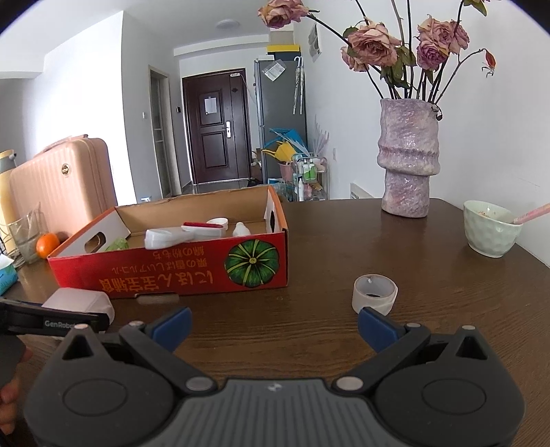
Find the depth of the surface at (286, 148). Answer in a sentence. Its depth is about 2.44 m.
What depth does the camera see the surface at (385, 69) at? Answer in a sentence. Its depth is about 0.34 m.
How far is the surface at (397, 121) from where the picture was taken? Tell me briefly. Roughly 0.40 m.
Estimate depth: the surface at (176, 83). Tell me briefly. Estimated at 3.58 m.
The surface at (324, 326) or the surface at (301, 75), which one's closer? Answer in a sentence. The surface at (324, 326) sits closer.
From where this photo was taken, how far away is the surface at (135, 58)? Answer in a sentence. I'd estimate 2.09 m.
